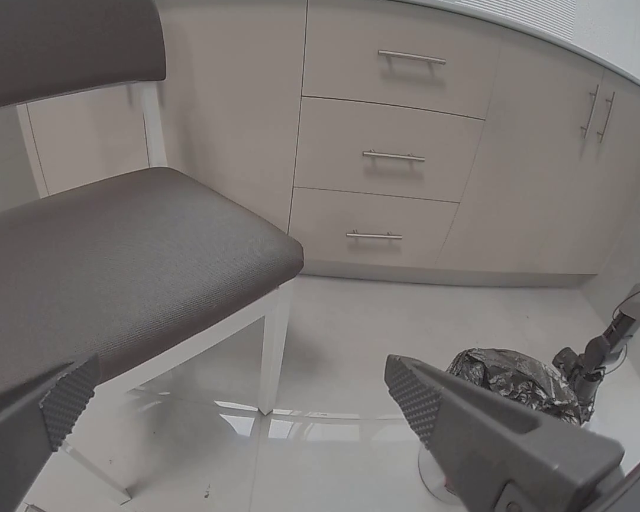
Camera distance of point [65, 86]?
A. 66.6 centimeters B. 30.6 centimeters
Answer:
B
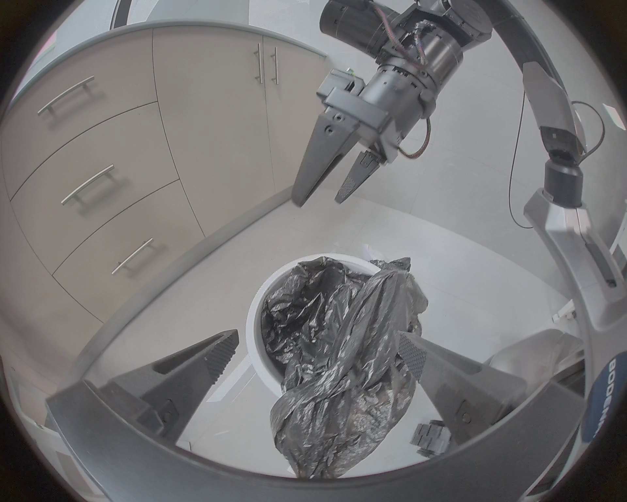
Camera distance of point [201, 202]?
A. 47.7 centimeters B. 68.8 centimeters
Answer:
A
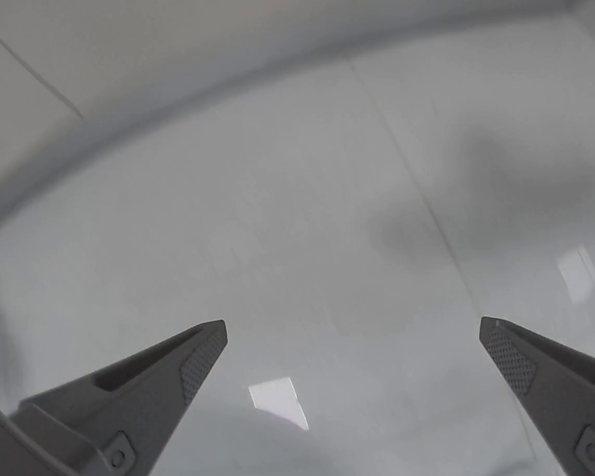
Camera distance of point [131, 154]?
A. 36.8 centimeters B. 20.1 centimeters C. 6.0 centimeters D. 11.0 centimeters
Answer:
A
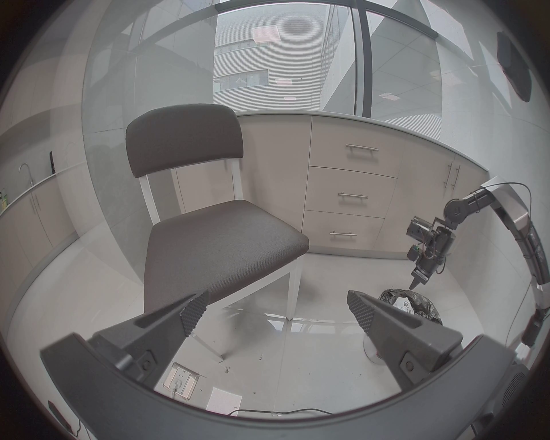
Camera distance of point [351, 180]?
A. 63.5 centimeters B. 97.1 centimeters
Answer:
A
